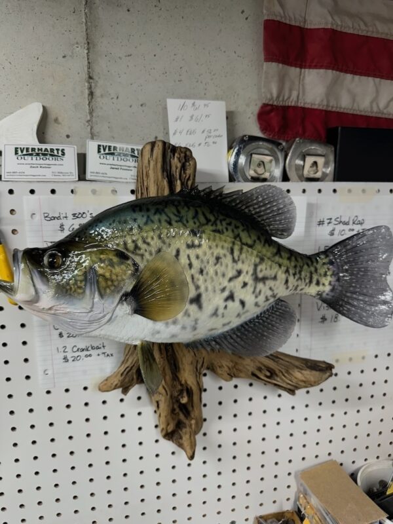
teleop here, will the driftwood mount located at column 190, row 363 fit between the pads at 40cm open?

Yes.

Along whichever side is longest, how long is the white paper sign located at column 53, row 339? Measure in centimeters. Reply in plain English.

Tip to tip, the white paper sign located at column 53, row 339 measures about 24.2cm.

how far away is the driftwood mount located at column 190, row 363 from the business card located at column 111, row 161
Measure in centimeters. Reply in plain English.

Taking depth into account, the business card located at column 111, row 161 and the driftwood mount located at column 190, row 363 are 27.2cm apart.

